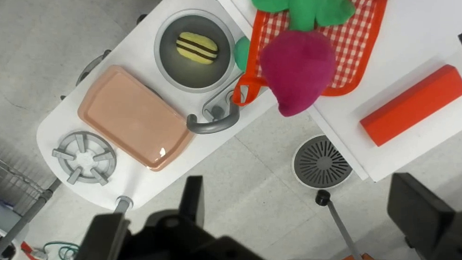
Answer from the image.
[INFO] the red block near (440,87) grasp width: 3.0 cm
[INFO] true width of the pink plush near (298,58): 5.8 cm
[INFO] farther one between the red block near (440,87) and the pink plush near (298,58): The red block
